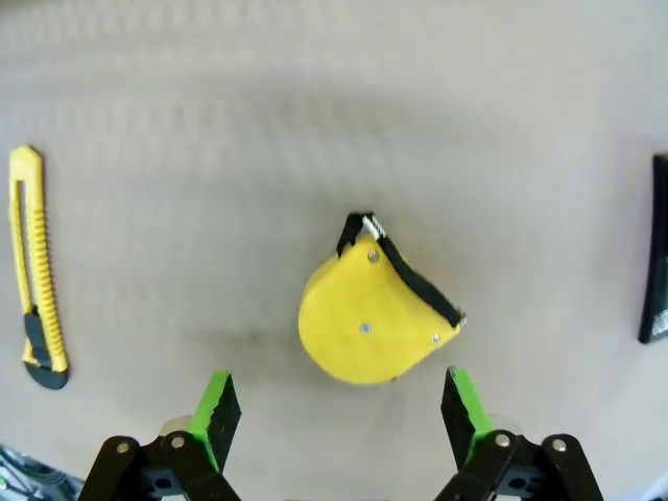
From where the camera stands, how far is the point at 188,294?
6.71 inches

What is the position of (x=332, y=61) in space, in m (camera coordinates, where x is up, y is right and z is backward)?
(0.081, 0.000, -0.139)

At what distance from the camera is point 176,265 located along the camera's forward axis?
16.6 centimetres

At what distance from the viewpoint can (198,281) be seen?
6.62 inches

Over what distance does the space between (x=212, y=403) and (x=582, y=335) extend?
19.6 cm

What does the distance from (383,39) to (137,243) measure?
14.2 cm

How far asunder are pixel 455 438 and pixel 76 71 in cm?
22.2

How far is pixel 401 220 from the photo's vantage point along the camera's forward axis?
161 millimetres

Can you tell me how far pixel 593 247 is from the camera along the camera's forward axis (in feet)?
0.545

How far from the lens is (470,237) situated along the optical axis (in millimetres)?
164

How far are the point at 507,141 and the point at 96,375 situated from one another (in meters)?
0.251

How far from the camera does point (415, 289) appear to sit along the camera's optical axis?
14.5cm

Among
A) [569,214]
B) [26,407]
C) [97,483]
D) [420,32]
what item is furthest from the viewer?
[26,407]

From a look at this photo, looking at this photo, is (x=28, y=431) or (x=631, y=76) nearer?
(x=631, y=76)

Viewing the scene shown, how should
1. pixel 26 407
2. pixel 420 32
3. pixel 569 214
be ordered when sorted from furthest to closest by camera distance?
pixel 26 407 > pixel 569 214 > pixel 420 32

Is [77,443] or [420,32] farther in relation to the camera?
[77,443]

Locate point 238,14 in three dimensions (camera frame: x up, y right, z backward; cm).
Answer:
(10.3, -4.0, -13.1)

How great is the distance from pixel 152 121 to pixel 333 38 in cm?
8.5

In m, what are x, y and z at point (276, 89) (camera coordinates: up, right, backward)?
(0.070, -0.023, -0.143)

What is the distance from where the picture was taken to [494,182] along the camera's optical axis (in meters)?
0.156

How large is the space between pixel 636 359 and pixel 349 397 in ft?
0.649

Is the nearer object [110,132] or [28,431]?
[110,132]

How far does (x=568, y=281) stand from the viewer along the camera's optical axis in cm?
17.2
